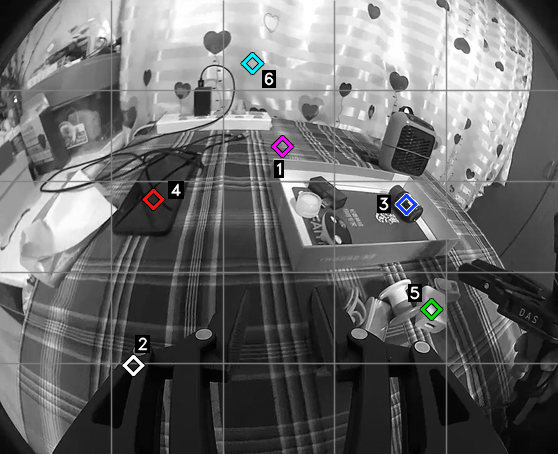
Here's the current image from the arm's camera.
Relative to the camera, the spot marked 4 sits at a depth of 21.6 centimeters.
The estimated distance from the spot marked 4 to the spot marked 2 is 20.7 centimeters.
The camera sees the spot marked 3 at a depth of 25.9 centimeters.
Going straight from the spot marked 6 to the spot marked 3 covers 45.2 centimeters.
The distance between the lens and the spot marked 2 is 5.3 centimeters.
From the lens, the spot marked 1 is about 37.8 centimeters away.
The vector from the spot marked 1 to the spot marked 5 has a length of 35.3 centimeters.
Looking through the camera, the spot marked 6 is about 38.0 centimeters away.
